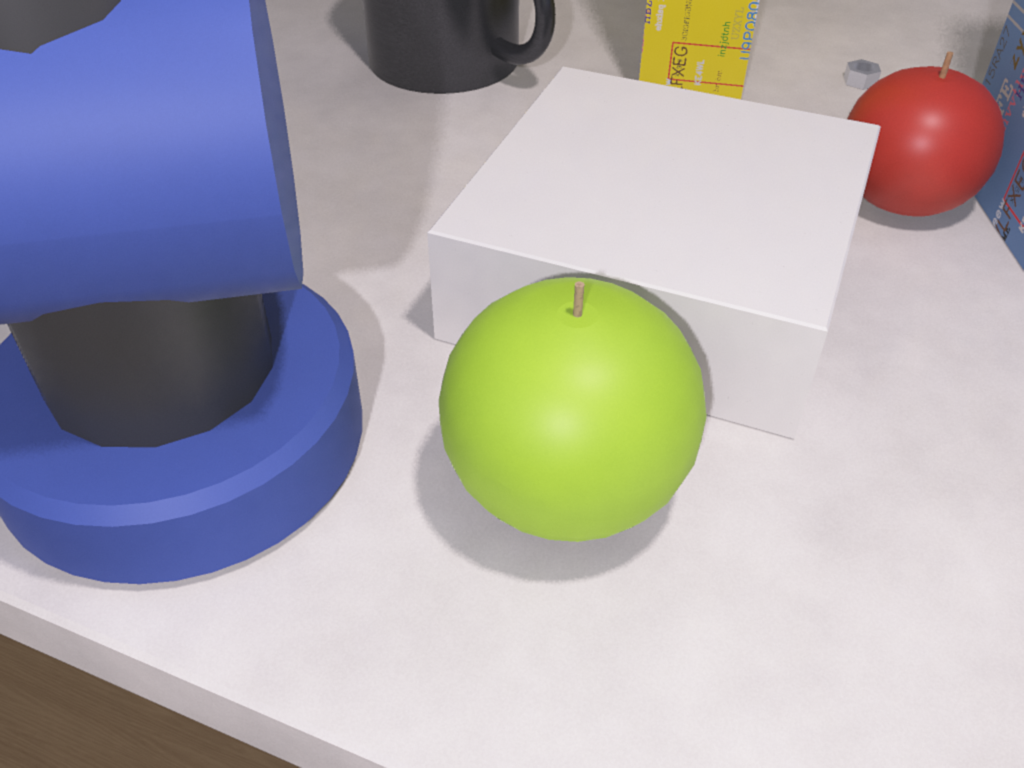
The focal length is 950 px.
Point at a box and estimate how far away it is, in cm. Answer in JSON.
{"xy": [670, 225], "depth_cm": 32.4}
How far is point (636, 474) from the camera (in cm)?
24.8
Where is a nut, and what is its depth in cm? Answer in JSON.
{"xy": [861, 74], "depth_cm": 49.5}
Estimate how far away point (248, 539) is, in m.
0.274
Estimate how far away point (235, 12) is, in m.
0.202
